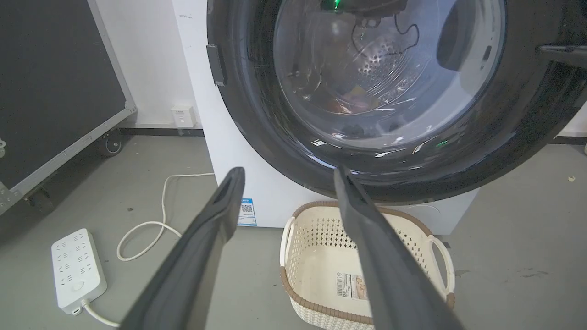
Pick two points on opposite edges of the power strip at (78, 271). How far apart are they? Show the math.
Actual size ≈ 11.5 cm
Opposite edges: (54, 279), (101, 265)
Apparent size = sqrt((101 - 54)^2 + (279 - 265)^2) = 49 px
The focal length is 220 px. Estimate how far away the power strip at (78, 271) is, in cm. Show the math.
Distance from the camera = focal length * actual size / apparent size = 220 * 11.5 / 49 = 51.6 cm
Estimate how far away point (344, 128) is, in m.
0.46
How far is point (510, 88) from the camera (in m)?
0.33
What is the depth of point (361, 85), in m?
0.42
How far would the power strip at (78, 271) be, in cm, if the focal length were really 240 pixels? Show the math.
Distance from the camera = focal length * actual size / apparent size = 240 * 11.5 / 49 = 56.3 cm
